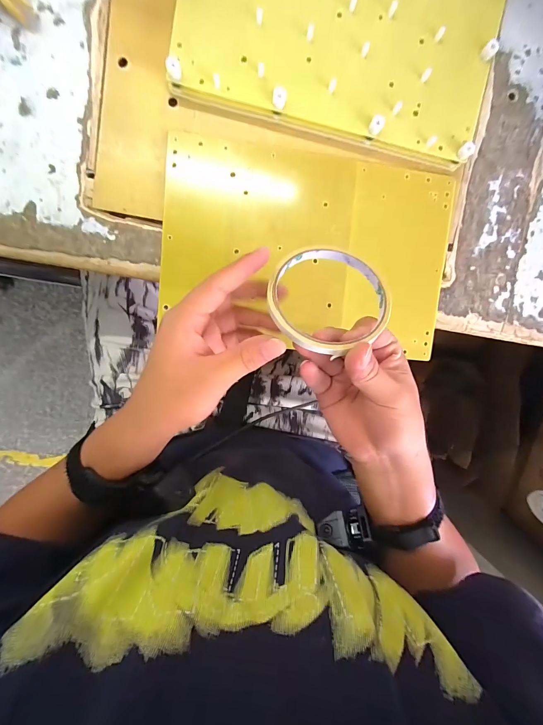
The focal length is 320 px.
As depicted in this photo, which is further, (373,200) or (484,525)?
(484,525)

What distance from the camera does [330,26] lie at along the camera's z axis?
28.8 centimetres

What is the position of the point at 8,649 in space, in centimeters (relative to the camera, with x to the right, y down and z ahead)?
(-12.9, 14.1, 15.5)

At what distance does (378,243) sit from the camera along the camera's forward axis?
1.098ft

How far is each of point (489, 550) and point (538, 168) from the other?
0.903 m

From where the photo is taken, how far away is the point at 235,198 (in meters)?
0.312

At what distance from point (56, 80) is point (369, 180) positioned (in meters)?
0.307

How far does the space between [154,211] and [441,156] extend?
291 millimetres

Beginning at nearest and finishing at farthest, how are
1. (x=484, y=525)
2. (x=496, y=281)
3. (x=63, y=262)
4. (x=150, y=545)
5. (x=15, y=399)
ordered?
(x=150, y=545) < (x=63, y=262) < (x=496, y=281) < (x=484, y=525) < (x=15, y=399)

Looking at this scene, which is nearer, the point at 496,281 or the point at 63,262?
the point at 63,262

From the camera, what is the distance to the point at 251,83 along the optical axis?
0.288m

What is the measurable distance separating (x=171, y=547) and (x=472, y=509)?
95.4cm

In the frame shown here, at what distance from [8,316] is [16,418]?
0.328 meters

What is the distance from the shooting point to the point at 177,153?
0.302 metres

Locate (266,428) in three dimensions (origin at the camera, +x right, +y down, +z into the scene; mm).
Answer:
(-7, 89, 424)

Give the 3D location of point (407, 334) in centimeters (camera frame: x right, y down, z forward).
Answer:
(15.2, -3.1, 35.2)

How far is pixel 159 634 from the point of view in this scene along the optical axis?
0.568ft

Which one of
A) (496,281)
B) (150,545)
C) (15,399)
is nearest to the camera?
(150,545)

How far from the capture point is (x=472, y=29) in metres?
0.299

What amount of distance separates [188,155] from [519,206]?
0.354m

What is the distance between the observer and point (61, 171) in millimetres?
297

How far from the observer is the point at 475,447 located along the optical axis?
88.6 cm

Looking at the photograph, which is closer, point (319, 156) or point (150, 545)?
point (150, 545)
